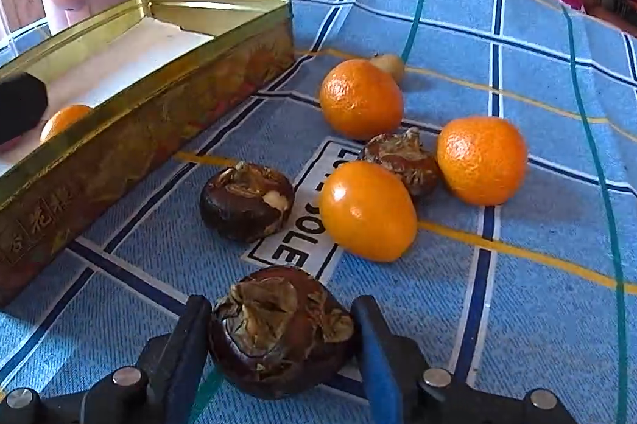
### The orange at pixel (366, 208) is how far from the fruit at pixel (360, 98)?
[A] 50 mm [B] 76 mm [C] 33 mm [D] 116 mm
[B] 76 mm

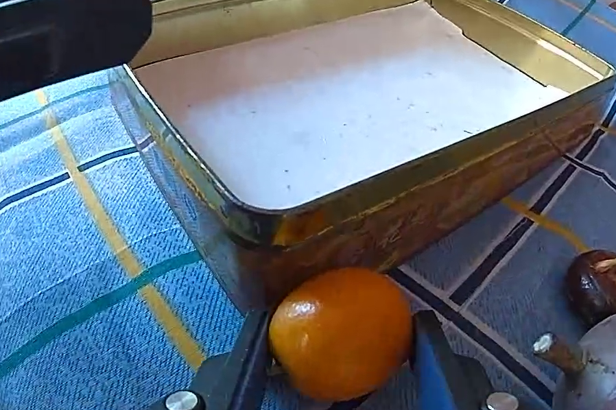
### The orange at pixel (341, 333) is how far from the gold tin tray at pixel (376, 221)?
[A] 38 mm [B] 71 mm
[A] 38 mm

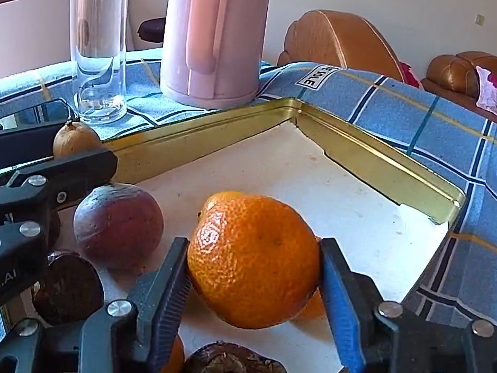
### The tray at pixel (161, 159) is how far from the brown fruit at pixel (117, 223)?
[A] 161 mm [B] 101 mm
[B] 101 mm

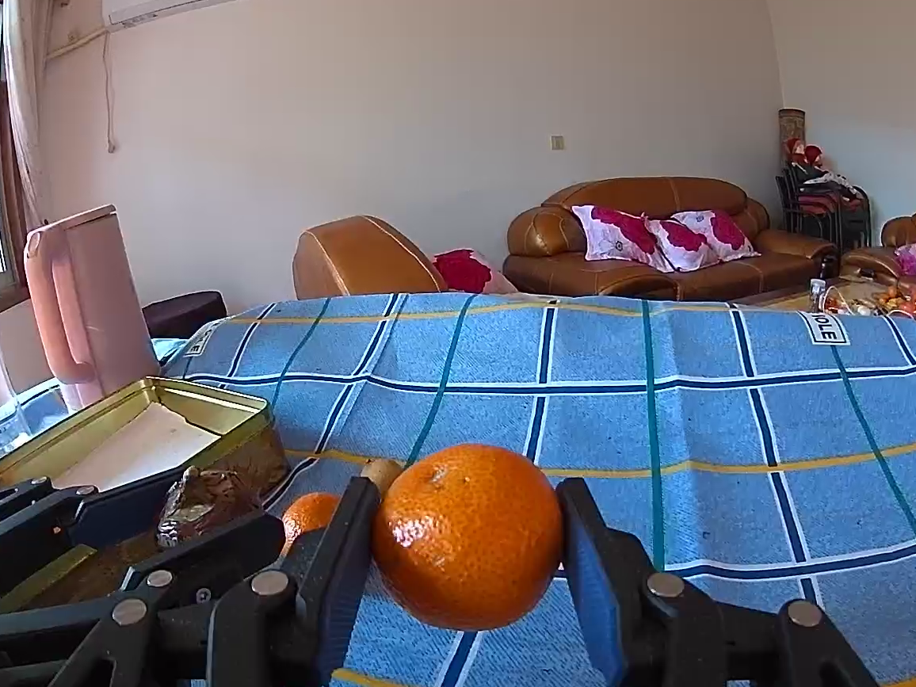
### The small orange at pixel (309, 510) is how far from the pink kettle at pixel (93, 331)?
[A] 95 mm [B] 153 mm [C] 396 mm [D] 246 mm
[C] 396 mm

